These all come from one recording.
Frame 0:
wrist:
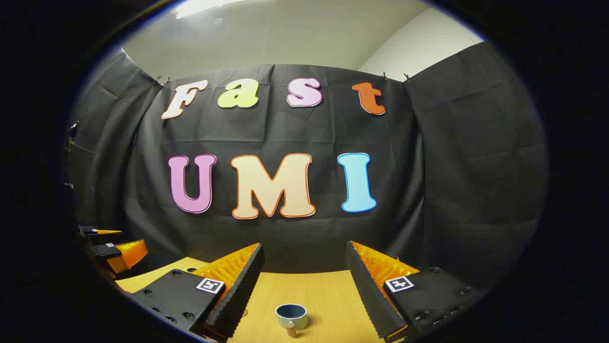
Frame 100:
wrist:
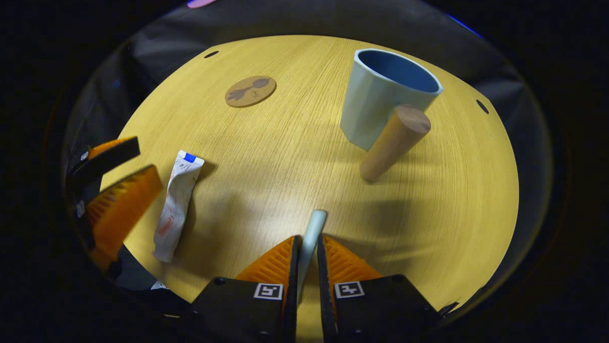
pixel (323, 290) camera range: 6.5 cm
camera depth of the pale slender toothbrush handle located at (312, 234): 13.3 cm
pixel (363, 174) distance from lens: 14.8 cm
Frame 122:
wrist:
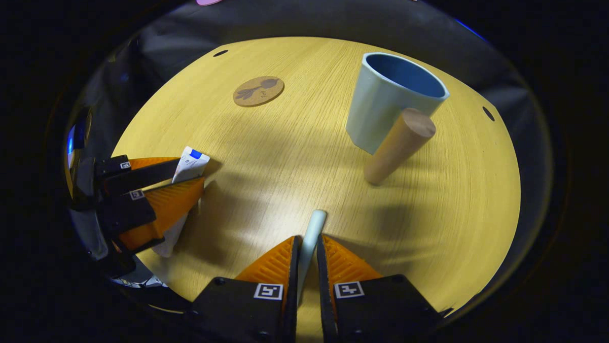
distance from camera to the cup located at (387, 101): 9.5 cm
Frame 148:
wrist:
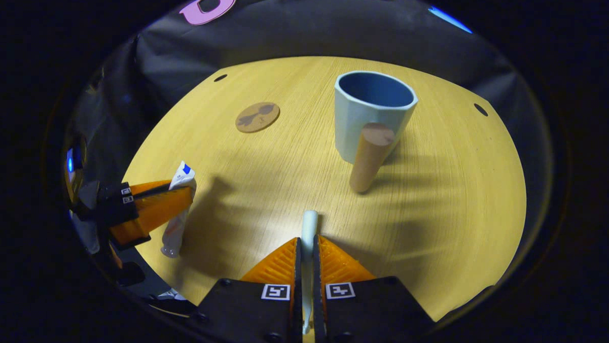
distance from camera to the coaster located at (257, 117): 26.2 cm
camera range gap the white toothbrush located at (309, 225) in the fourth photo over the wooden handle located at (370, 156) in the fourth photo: 4.3 cm
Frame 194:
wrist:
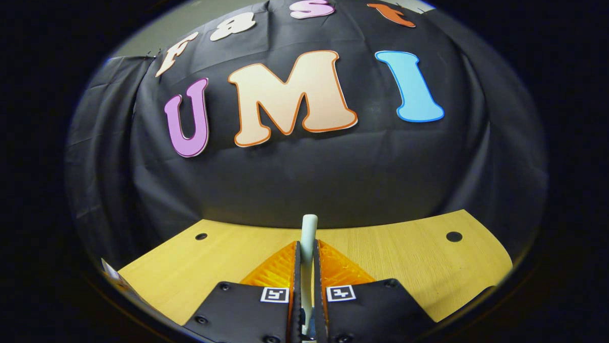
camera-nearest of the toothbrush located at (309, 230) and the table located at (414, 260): the toothbrush
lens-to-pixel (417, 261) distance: 25.2 cm
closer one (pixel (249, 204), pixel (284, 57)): pixel (284, 57)
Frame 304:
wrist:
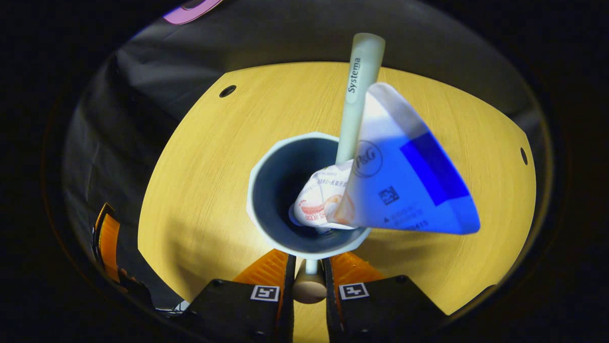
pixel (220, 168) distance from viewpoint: 25.4 cm
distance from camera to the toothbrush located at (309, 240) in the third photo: 13.1 cm
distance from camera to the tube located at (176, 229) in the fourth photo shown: 13.7 cm
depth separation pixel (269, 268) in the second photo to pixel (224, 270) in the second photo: 4.0 cm
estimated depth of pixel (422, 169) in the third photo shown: 15.4 cm
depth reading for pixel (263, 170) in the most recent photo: 8.7 cm
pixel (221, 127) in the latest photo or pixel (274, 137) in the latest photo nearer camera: pixel (274, 137) in the latest photo
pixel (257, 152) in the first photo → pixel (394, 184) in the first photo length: 67.3 cm
